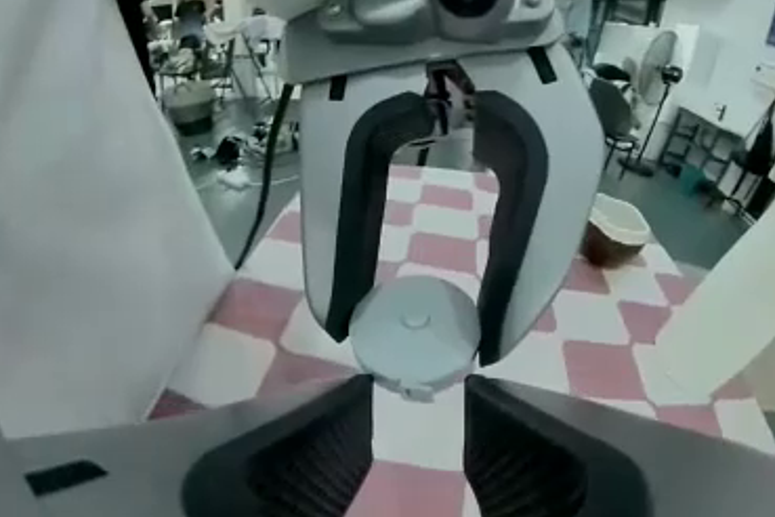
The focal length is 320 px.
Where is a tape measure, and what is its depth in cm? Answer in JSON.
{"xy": [414, 337], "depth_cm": 12.1}
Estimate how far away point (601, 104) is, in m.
2.27
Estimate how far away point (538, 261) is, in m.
0.11
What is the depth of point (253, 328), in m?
0.27
